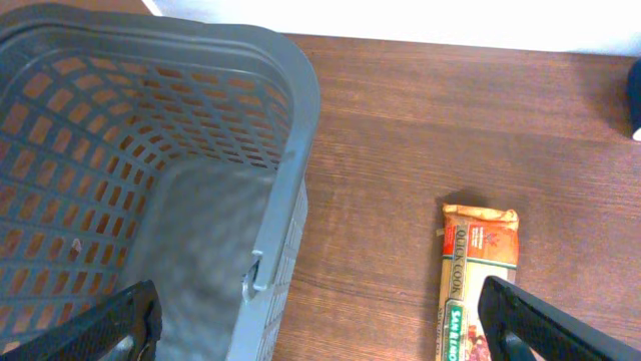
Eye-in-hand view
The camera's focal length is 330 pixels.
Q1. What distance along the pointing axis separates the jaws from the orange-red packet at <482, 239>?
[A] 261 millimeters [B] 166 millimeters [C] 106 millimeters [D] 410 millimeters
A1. A

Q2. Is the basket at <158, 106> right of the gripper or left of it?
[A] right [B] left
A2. B

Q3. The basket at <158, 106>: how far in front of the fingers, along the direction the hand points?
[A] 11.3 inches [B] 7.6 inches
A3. A

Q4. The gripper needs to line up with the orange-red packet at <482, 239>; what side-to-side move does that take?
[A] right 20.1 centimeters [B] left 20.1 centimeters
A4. A

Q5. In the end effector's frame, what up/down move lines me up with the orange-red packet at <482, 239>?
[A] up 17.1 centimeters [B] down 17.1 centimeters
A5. B

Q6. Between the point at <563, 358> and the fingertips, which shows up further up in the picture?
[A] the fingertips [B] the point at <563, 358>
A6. A

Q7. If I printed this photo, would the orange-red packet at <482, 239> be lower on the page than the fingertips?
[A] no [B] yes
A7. A

